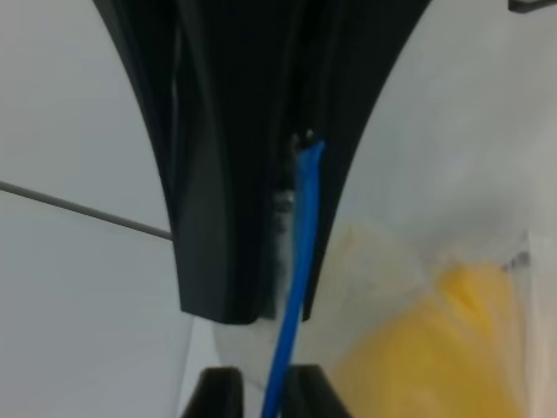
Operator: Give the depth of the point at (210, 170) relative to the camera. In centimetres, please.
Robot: approx. 15.1 centimetres
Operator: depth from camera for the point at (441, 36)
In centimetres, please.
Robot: approx. 40.5 centimetres
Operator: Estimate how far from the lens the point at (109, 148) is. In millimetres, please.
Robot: approx. 558 millimetres
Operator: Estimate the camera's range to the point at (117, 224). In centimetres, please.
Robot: approx. 56.2 centimetres
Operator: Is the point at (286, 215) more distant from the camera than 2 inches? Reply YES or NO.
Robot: YES
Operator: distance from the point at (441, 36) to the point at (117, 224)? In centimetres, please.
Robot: approx. 28.1 centimetres
